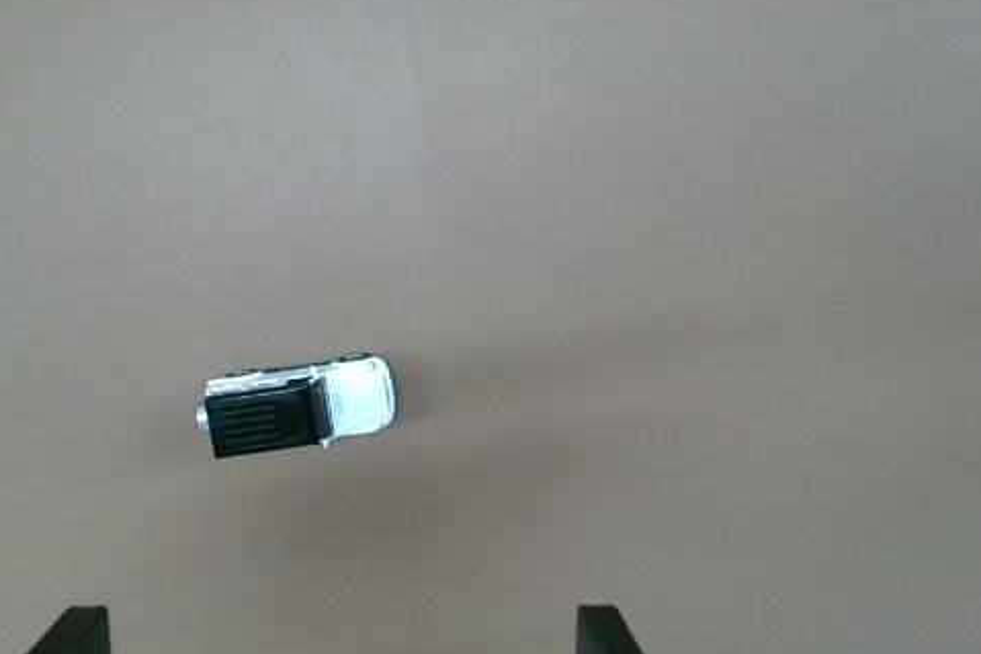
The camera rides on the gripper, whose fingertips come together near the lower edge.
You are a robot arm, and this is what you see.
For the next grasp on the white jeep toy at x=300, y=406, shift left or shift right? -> In the photo, the white jeep toy at x=300, y=406 is found to the left of the gripper.
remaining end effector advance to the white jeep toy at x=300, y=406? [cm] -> The white jeep toy at x=300, y=406 lies ahead of the gripper tips, along the gripper axis, by 35.4 cm.
